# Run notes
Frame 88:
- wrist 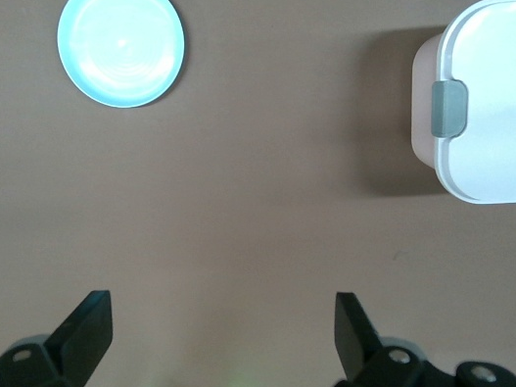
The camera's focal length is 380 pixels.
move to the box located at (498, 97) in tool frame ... right by 30 cm; up by 12 cm; forward by 28 cm
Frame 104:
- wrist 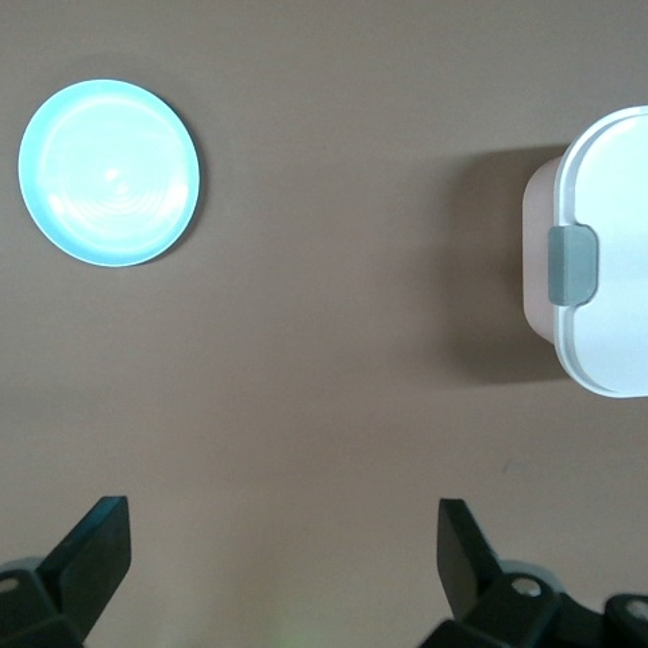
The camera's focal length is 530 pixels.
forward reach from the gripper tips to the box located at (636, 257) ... 27 cm
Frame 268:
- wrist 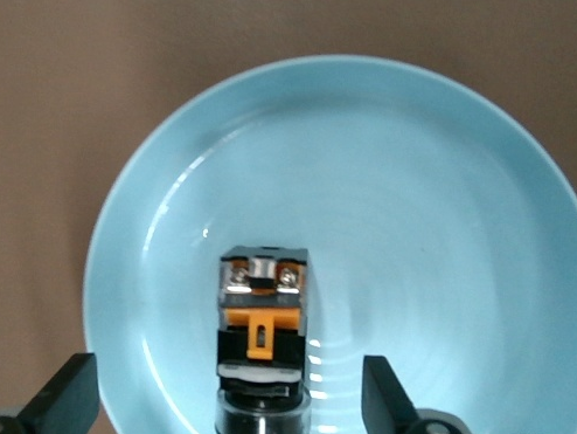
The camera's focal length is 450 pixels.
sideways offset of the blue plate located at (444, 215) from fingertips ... right by 8 cm
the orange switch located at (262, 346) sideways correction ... right by 1 cm
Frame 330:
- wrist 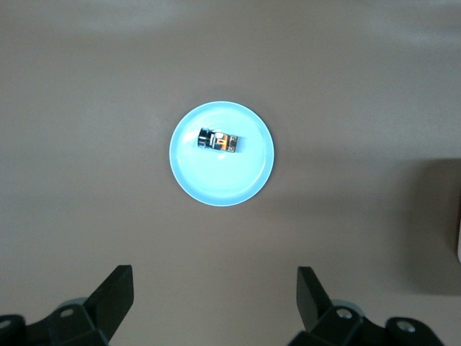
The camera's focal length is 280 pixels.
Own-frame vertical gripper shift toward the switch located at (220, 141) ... up
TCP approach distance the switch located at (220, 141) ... 32 cm
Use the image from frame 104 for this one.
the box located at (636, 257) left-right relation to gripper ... right
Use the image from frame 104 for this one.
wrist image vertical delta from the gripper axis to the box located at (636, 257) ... up by 10 cm
